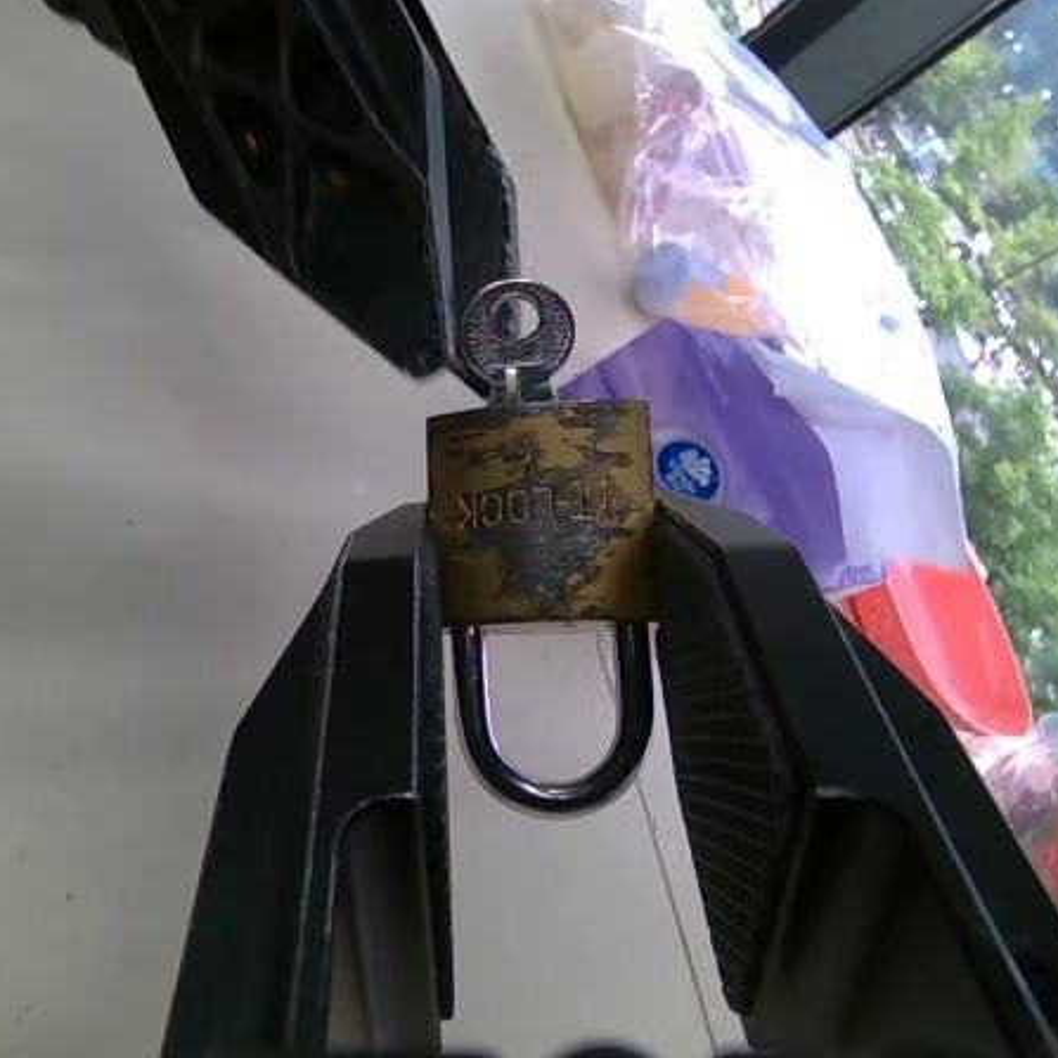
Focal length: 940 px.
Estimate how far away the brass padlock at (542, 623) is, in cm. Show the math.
Real size: about 5.7 cm
Edges: (542, 287), (542, 810)
Size in the image = 810 - 287 = 523 px
Depth = focal length * real size / size in the image = 940 * 5.7 / 523 = 10.2 cm
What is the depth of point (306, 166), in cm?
10.2
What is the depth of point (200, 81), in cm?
10.2
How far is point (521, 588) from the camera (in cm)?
9.3
